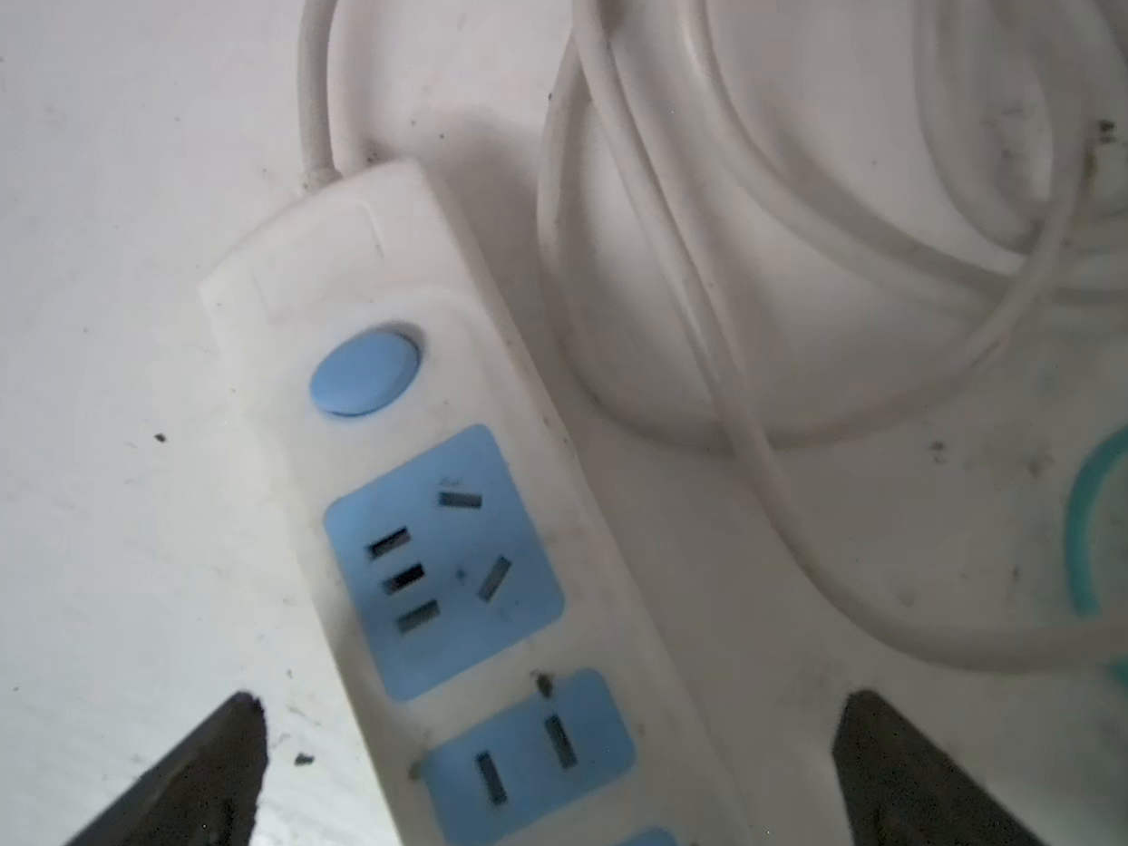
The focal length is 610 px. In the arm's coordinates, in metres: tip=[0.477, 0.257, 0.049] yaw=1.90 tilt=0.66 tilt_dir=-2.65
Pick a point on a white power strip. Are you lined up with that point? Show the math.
White power strip: pixel (555, 781)
Where the gripper would land if it went straight down: (556, 699)
Error right in the picture ~ 0.000 m
Error up in the picture ~ -0.013 m
Picture right, in the arm's axes = (cos(yaw), sin(yaw)) = (cos(1.90), sin(1.90)) = (-0.323, 0.946)
Picture up, in the arm's axes = (-sin(yaw), cos(yaw)) = (-0.946, -0.323)
Move = error right * picture right + error up * picture up = 0.000 * (-0.323, 0.946) + (-0.013) * (-0.946, -0.323) = (0.012, 0.004) m
New position = tip + move = (0.477, 0.257) + (0.012, 0.004) = (0.489, 0.261) m
Distance to move = sqrt(0.012**2 + 0.004**2) = 0.013 m
Lined up (within 0.02 m)? 0.013 < 0.02, so yes
